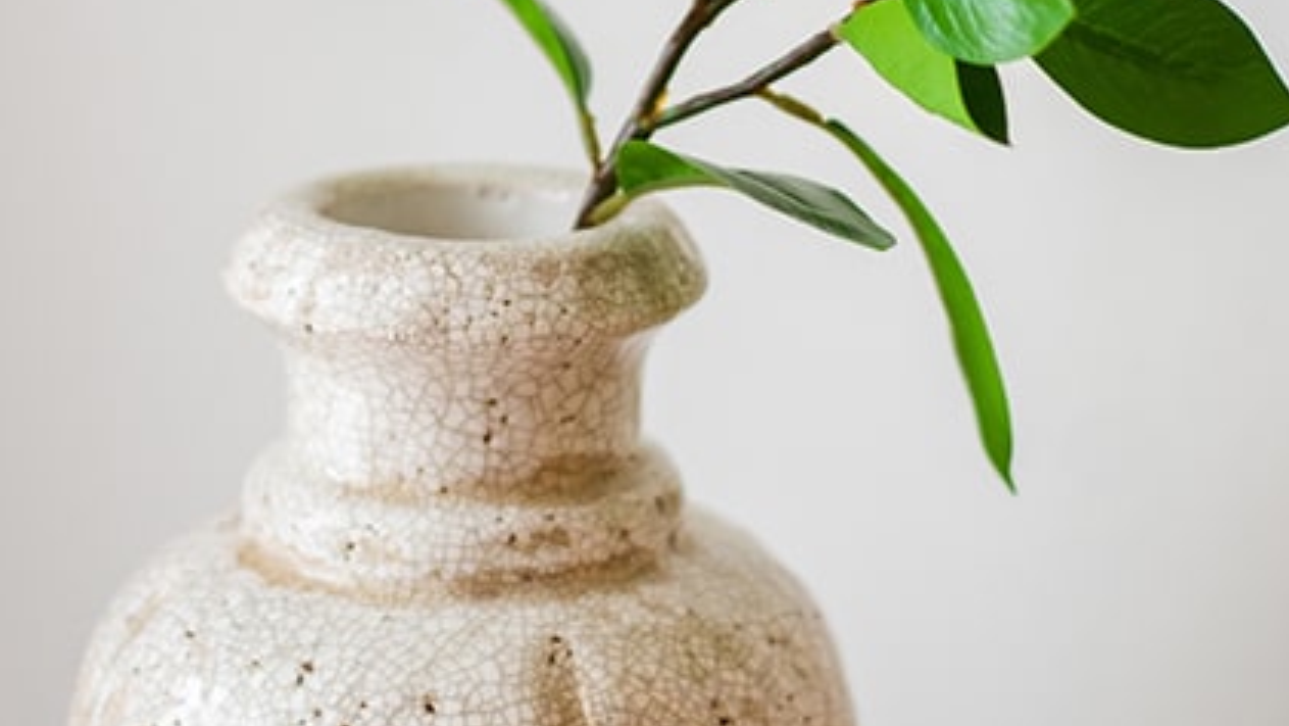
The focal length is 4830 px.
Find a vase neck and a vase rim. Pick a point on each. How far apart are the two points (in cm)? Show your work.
Vase neck: at (463, 378), depth ≈ 94.8 cm
Vase rim: at (454, 249), depth ≈ 94.4 cm
Difference across the image ≈ 2.5 cm
Depth difference = 94.8 - 94.4 = 0.4 cm
Distance = √(difference across the image² + depth difference²) = √(2.5² + 0.4²) = 2.5 cm
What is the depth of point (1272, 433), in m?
1.11
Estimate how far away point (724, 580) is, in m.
0.97
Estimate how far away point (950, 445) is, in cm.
115.0
